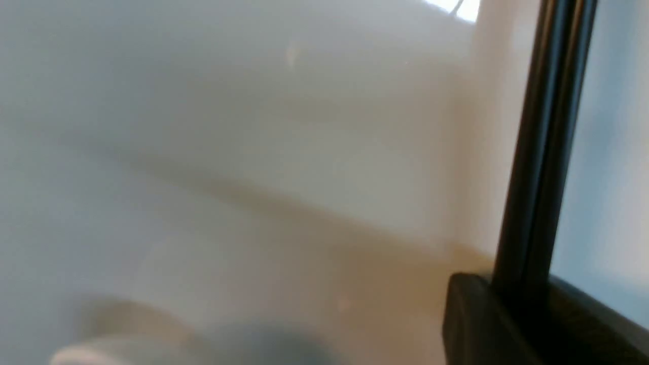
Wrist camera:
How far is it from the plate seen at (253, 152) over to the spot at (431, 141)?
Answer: 4.7 centimeters.
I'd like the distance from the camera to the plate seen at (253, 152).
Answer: 12.1 centimeters.
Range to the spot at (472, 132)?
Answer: 12.1 centimeters.
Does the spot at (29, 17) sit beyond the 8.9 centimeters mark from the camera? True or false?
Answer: True.
